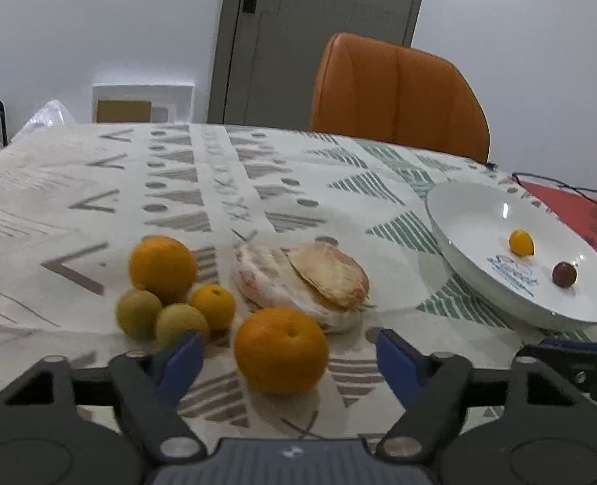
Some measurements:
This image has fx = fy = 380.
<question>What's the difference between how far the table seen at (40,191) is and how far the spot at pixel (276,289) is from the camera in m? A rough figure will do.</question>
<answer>0.07 metres</answer>
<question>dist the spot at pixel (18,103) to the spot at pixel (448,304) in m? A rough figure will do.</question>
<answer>1.89 metres</answer>
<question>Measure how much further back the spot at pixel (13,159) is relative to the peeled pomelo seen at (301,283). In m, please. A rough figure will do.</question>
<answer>0.10 metres</answer>
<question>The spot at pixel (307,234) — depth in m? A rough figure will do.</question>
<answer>0.29 metres</answer>
